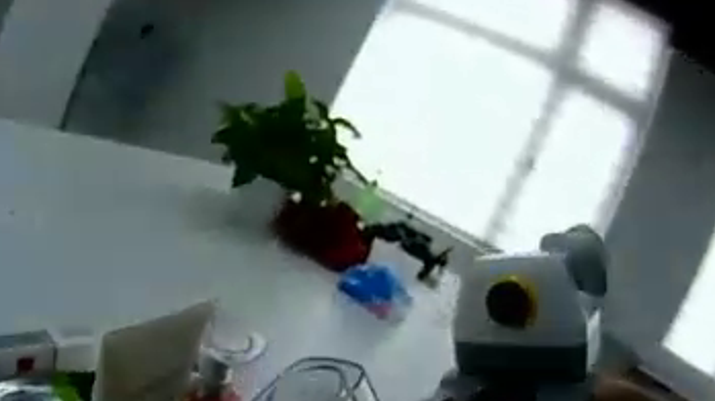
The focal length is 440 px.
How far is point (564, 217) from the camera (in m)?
2.015
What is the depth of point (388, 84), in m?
2.292
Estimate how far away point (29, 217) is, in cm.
52.0
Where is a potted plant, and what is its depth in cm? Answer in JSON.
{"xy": [283, 144], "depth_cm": 101.7}
